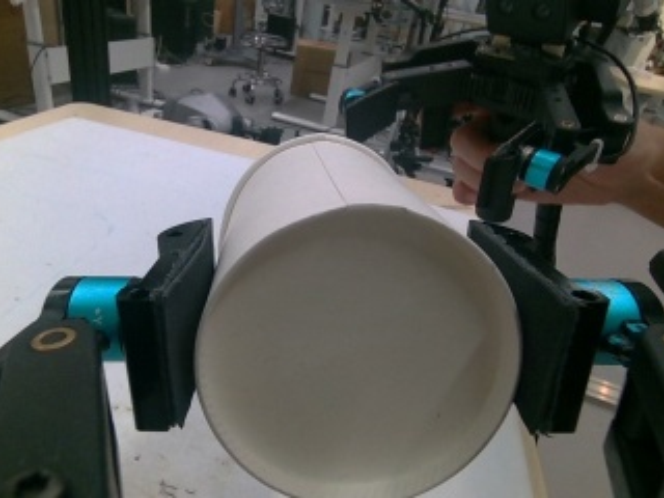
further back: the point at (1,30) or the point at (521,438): the point at (1,30)
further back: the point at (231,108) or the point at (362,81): the point at (362,81)
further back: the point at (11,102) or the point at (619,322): the point at (11,102)
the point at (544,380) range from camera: 0.08 metres
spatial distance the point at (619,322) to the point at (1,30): 2.75 metres
